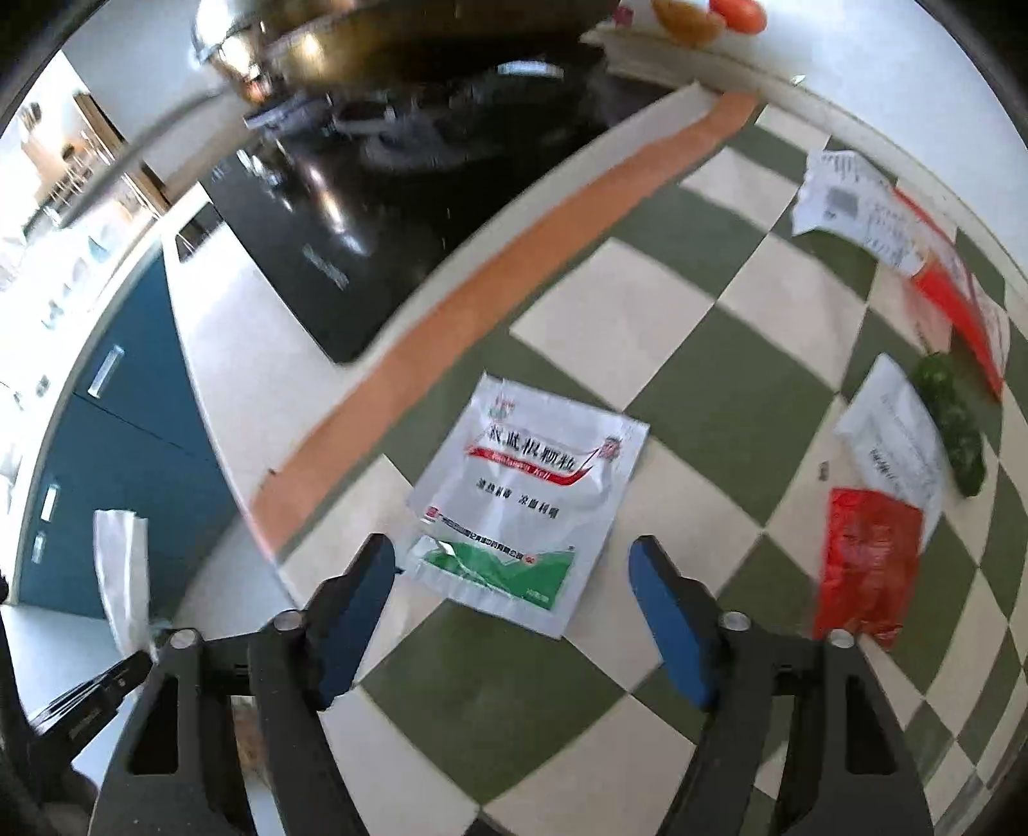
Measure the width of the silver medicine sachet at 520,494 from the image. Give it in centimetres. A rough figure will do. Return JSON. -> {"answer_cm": 7}
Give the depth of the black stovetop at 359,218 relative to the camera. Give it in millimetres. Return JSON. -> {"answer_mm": 229}
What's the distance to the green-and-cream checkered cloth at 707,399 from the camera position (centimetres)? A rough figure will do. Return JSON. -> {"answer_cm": 14}
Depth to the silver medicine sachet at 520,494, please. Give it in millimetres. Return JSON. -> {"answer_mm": 142}
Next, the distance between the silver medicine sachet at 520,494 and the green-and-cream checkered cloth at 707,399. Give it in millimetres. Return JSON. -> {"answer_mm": 83}
